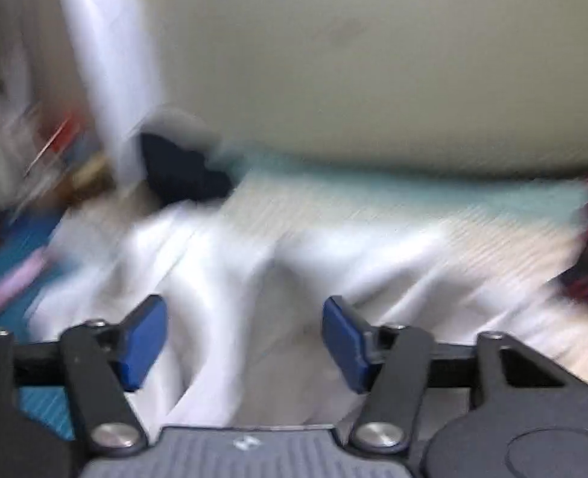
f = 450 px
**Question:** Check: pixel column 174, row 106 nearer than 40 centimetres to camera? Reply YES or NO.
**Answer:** NO

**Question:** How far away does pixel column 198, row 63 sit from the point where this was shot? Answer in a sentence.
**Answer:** From the viewpoint of this photo, pixel column 198, row 63 is 80.5 centimetres away.

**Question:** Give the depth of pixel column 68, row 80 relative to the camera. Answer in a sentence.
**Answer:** Pixel column 68, row 80 is at a depth of 92.7 centimetres.

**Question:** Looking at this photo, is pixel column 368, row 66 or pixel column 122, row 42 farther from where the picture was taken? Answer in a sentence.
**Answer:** Ranking pixel column 368, row 66 and pixel column 122, row 42 by depth, the farther comes out as pixel column 122, row 42.

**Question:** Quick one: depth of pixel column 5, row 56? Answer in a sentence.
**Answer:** The range from the camera to pixel column 5, row 56 is 99.0 centimetres.

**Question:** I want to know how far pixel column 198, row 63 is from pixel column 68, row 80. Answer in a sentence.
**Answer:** The actual distance between pixel column 198, row 63 and pixel column 68, row 80 is close to 37.8 centimetres.

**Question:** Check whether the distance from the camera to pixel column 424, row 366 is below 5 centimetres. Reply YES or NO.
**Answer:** NO

